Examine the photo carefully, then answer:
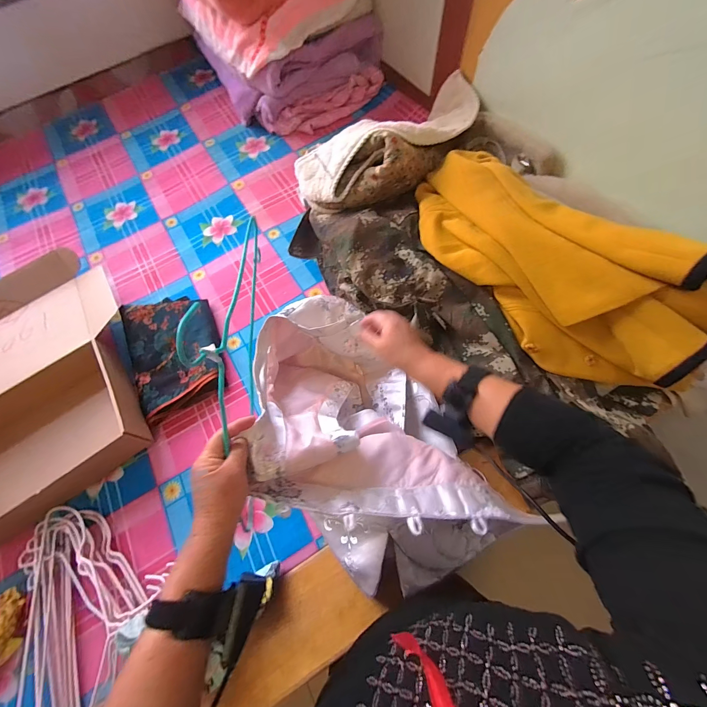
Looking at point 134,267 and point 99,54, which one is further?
point 99,54

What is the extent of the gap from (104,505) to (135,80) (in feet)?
4.822

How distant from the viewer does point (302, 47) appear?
36.14 inches

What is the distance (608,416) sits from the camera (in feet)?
1.830

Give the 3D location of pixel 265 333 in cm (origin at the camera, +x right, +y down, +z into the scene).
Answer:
(-14.9, -3.4, 55.3)

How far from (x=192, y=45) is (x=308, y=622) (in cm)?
181.4

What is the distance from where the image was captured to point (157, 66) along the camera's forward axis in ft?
3.993

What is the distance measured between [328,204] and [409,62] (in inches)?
24.37

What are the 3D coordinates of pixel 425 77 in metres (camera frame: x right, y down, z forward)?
(0.211, -0.807, 0.956)

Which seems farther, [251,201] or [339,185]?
[251,201]

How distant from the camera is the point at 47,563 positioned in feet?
1.883

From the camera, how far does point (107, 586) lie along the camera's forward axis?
552 mm

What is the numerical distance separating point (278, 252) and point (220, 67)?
0.715 metres

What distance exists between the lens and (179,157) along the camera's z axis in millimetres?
1091

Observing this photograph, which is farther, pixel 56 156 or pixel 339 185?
pixel 56 156

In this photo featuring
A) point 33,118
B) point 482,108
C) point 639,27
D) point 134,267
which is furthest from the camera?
point 33,118

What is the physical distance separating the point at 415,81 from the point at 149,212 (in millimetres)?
908

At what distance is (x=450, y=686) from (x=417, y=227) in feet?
2.261

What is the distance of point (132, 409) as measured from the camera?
0.684 metres

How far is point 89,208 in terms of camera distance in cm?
102.1

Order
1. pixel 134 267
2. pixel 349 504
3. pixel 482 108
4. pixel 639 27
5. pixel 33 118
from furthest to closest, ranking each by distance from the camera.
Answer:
pixel 33 118 > pixel 134 267 > pixel 482 108 > pixel 639 27 > pixel 349 504

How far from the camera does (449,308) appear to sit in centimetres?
67.9

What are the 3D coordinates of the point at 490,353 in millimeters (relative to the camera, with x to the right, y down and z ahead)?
(265, 1, 633)
